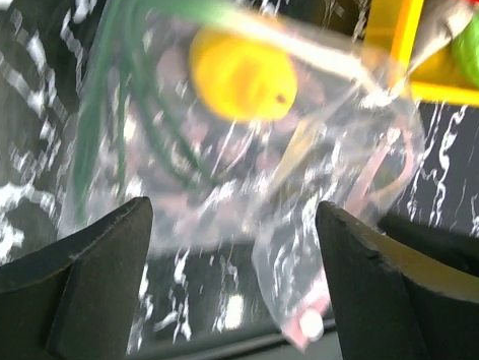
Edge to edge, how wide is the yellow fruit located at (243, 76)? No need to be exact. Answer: 8 cm
